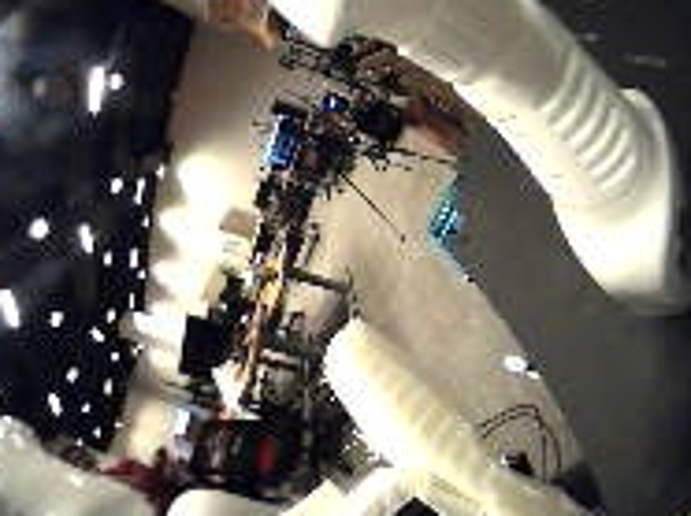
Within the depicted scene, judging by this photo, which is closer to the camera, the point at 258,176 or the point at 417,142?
the point at 417,142

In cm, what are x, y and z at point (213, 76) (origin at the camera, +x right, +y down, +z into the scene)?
(-255.8, -360.5, 448.3)

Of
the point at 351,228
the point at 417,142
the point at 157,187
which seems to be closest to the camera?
the point at 417,142

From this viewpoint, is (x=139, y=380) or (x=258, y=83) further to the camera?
(x=139, y=380)

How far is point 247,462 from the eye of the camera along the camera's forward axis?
5.902ft

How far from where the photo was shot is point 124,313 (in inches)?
218.00

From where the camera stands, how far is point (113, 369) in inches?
212.50

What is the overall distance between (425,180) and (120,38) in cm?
465.8

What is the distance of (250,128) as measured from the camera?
4.951 meters

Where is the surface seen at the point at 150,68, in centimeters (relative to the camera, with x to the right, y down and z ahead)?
(-336.1, -328.8, 349.8)

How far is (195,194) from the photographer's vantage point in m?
5.397

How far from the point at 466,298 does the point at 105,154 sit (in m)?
5.209

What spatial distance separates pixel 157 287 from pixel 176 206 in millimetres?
2263

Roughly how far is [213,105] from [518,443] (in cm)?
628.2

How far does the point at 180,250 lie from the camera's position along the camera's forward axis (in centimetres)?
580.4

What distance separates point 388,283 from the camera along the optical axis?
81.69 inches

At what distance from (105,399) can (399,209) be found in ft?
26.688

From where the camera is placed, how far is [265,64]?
4.496 meters

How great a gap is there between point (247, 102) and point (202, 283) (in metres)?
4.236

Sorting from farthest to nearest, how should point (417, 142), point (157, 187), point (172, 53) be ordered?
point (157, 187)
point (172, 53)
point (417, 142)

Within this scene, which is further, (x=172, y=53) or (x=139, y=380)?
(x=139, y=380)

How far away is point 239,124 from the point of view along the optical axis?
16.097ft

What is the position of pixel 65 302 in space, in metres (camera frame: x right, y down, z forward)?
(-4.659, 0.932, 3.336)
